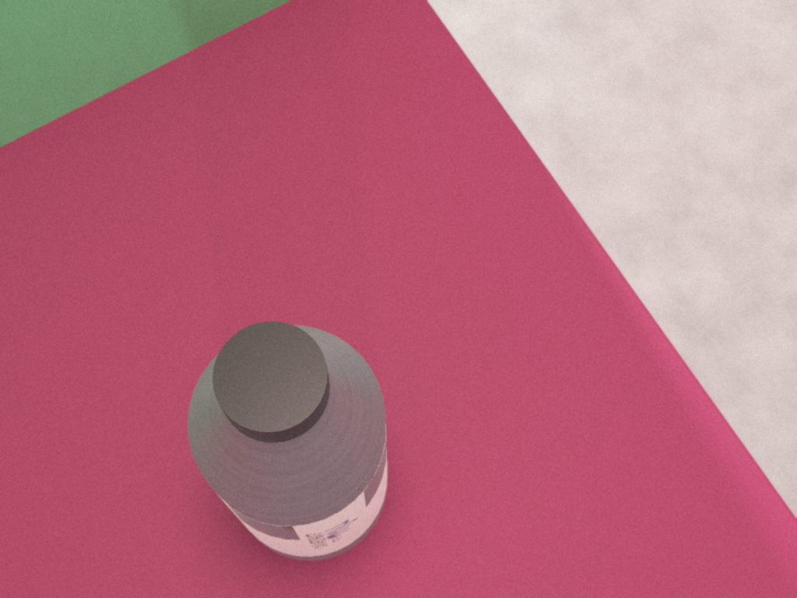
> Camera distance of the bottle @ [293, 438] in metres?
0.302
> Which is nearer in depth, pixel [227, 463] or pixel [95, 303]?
pixel [227, 463]
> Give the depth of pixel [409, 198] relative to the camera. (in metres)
0.488
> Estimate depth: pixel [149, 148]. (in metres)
0.495
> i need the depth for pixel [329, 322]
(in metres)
0.469
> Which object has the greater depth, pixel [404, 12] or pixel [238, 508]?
pixel [404, 12]
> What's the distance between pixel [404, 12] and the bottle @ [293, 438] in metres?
0.276
